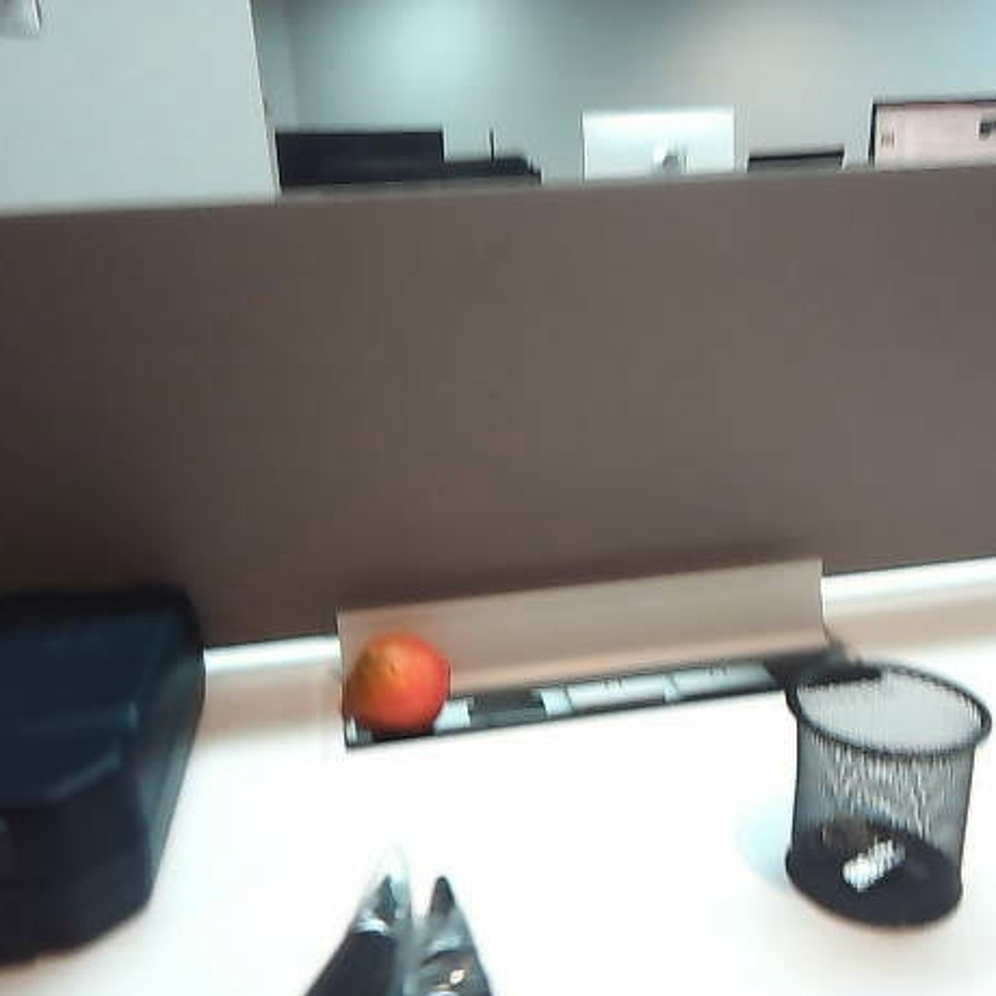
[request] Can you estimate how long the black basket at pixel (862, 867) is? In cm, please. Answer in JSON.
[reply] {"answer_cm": 12.4}
